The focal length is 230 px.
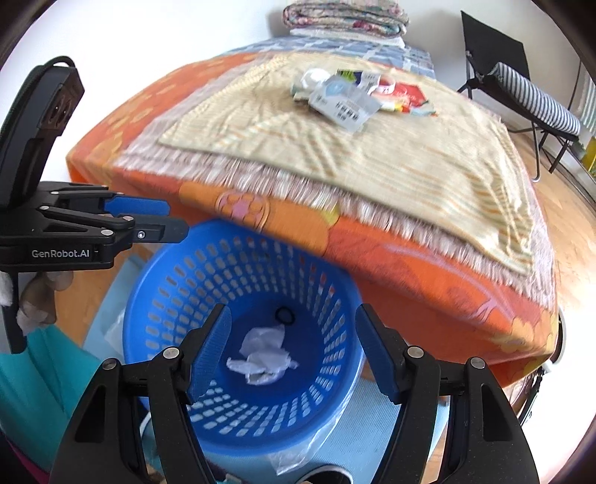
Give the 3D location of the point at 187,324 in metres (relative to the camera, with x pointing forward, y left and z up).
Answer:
(0.309, 0.160, -0.117)

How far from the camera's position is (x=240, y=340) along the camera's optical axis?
1.287ft

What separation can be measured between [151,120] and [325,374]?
52.9cm

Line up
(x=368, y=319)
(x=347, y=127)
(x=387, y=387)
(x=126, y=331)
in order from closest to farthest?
(x=387, y=387) → (x=368, y=319) → (x=126, y=331) → (x=347, y=127)

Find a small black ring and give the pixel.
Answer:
(285,315)

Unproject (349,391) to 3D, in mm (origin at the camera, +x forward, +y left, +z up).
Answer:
(156, -45, -116)

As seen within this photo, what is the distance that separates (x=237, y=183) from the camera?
0.686 feet

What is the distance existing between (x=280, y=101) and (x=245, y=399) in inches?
18.27

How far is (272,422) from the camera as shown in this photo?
19.7cm

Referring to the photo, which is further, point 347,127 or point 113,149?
point 113,149

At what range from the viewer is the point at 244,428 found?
0.182 meters

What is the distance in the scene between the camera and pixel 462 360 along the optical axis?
214mm

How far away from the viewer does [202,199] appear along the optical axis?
20.3 centimetres

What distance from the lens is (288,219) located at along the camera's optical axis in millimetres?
186

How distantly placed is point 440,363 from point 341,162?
0.615ft

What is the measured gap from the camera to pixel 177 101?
369mm

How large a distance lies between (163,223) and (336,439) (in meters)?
0.429

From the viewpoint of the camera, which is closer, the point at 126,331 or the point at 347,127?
the point at 126,331
